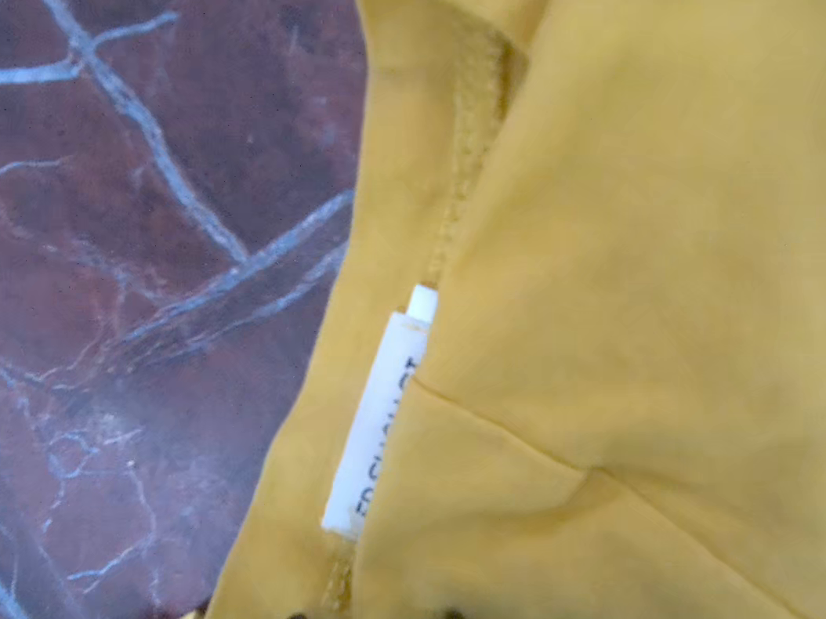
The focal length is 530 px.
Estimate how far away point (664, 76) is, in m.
0.07
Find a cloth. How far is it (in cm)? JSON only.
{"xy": [745, 135], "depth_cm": 7.3}
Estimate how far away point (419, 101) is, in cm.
8.6
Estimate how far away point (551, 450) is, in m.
0.08
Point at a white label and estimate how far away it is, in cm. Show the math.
Pixel: (405, 338)
Opposite edges: (337, 532), (412, 317)
Apparent span = sqrt((412 - 337)**2 + (532 - 317)**2) = 228 px
Physical span ~ 3.9 cm
Depth = focal length * physical span / apparent span = 530 * 3.9 / 228 = 9.1 cm
